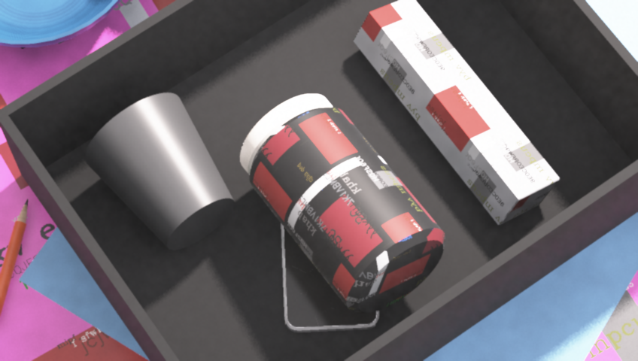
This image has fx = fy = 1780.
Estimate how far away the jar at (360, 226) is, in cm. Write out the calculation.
Physical span ≈ 16.7 cm
Endpoints: (269, 112), (412, 290)
Span in the image = sqrt((412 - 269)^2 + (290 - 112)^2) = 228 px
Distance from the camera = focal length * physical span / span in the image = 1780 * 16.7 / 228 = 130.4 cm
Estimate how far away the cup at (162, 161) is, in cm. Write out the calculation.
Physical span ≈ 11.3 cm
Endpoints: (118, 114), (220, 223)
Span in the image = sqrt((220 - 118)^2 + (223 - 114)^2) = 149 px
Distance from the camera = focal length * physical span / span in the image = 1780 * 11.3 / 149 = 135.0 cm
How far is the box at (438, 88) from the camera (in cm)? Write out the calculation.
Physical span ≈ 19.4 cm
Endpoints: (375, 9), (533, 207)
Span in the image = sqrt((533 - 375)^2 + (207 - 9)^2) = 253 px
Distance from the camera = focal length * physical span / span in the image = 1780 * 19.4 / 253 = 136.5 cm
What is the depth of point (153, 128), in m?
1.305
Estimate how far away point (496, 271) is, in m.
1.232
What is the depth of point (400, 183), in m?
1.285
